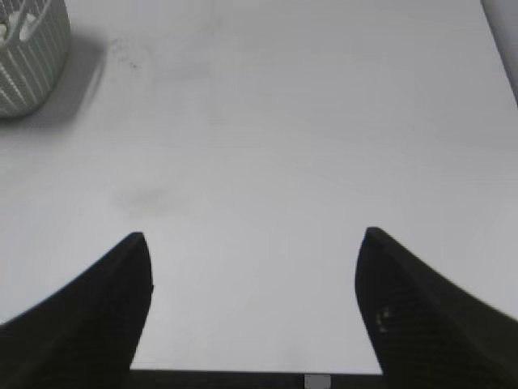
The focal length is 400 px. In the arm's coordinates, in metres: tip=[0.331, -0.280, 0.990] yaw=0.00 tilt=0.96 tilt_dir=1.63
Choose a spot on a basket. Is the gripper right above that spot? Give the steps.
Basket: pixel (28, 57)
Where the gripper would land: (276, 354)
Gap right in the image ≈ -0.217 m
Gap up in the image ≈ 0.250 m
Image right, in the arm's axes = (cos(yaw), sin(yaw)) = (cos(0.00), sin(0.00)) = (1.000, 0.000)
Image up, in the arm's axes = (-sin(yaw), cos(yaw)) = (0.000, 1.000)
Move = gap right × image right + gap up × image up = -0.217 × (1.000, 0.000) + 0.250 × (0.000, 1.000) = (-0.217, 0.250) m
New position = tip + move = (0.331, -0.280) + (-0.217, 0.250) = (0.114, -0.030) m
Length of the move = √((-0.217)² + 0.250²) = 0.331 m
Lined up (within 0.02 m)? 0.331 ≥ 0.02, so no
